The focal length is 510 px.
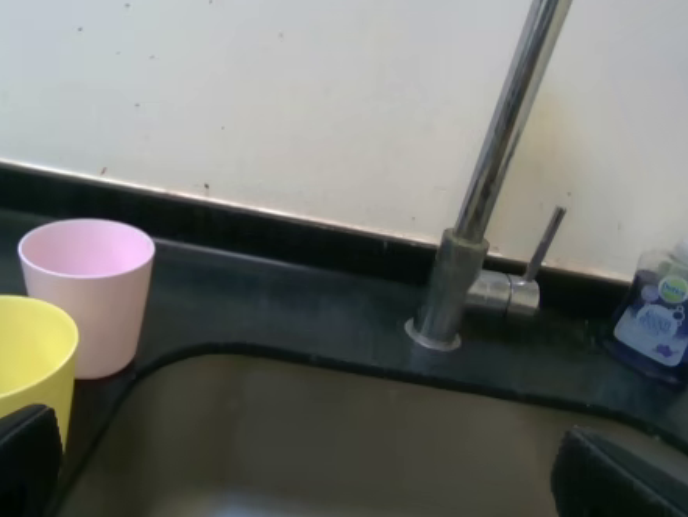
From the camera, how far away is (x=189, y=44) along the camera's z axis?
44.2cm

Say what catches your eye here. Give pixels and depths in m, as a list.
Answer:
- soap bottle (679, 310): 0.461 m

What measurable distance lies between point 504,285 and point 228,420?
0.249m

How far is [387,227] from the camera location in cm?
52.2

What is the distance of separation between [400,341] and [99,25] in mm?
377

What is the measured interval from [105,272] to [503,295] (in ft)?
1.002

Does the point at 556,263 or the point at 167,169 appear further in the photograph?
the point at 556,263

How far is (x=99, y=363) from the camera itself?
308 millimetres

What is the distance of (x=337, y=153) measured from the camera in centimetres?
48.9

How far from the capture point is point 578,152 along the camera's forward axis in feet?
1.644

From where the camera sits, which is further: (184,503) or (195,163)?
(195,163)

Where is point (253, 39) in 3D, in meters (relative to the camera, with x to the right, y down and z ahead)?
(-0.080, -0.191, 0.444)

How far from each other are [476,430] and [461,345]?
70 mm

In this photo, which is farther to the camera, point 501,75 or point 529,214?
point 529,214

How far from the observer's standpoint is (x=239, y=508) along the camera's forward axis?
42.0 cm

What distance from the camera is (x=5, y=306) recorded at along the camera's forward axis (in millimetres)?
243

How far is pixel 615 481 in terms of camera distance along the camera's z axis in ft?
0.266

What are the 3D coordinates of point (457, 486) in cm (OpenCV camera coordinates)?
(9.6, 19.4, 43.9)
